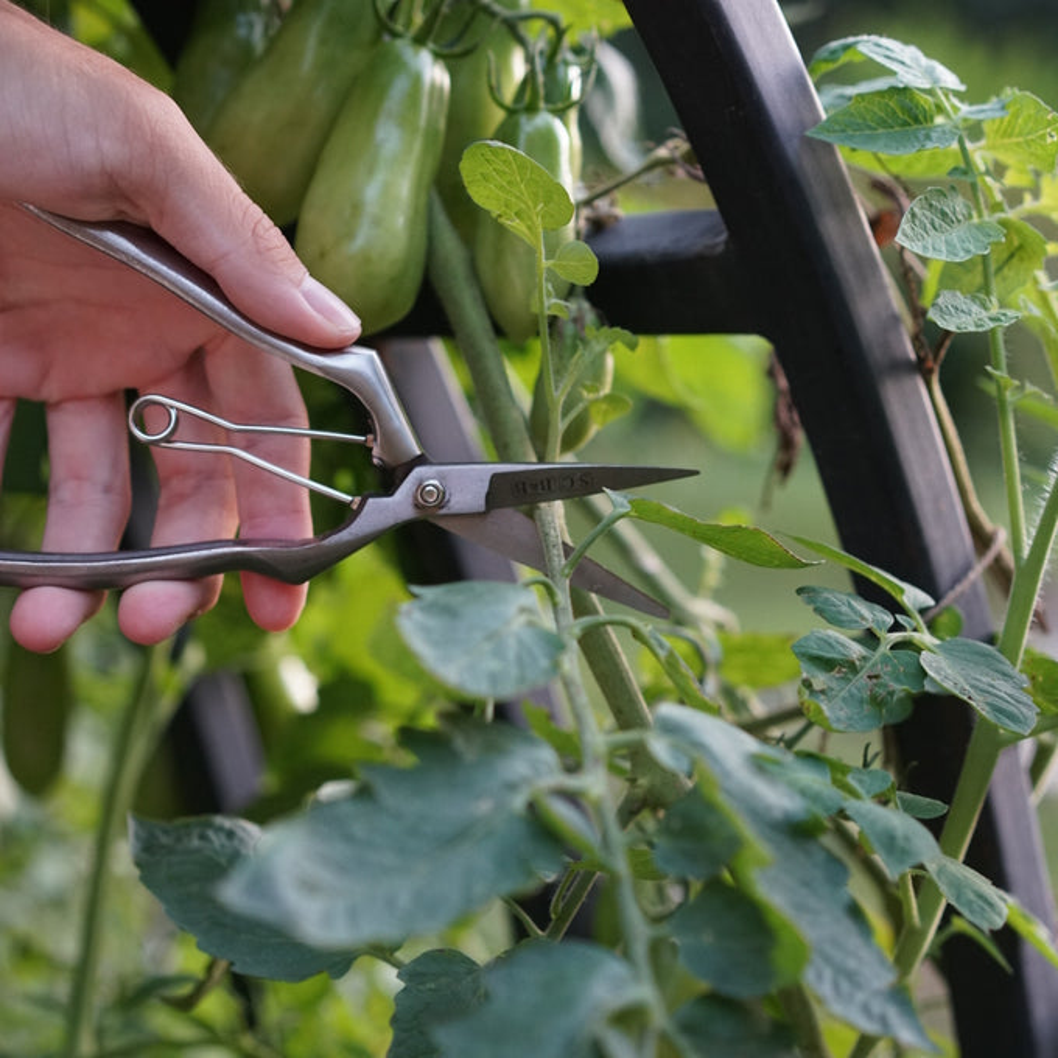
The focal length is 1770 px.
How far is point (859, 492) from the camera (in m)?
0.397
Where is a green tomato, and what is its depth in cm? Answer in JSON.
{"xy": [377, 184], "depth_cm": 41.5}
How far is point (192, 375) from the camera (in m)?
0.462
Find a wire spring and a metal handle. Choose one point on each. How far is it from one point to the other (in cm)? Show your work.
Wire spring: at (232, 428), depth: about 41.4 cm
Metal handle: at (235, 322), depth: about 39.4 cm
Offset in the image plane: about 2.3 cm
Depth offset = 41.4 - 39.4 = 2.0 cm
Straight-line distance = sqrt(offset in the image plane^2 + depth offset^2) = sqrt(2.3^2 + 2.0^2) = 3.0 cm
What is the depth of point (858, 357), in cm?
38.4
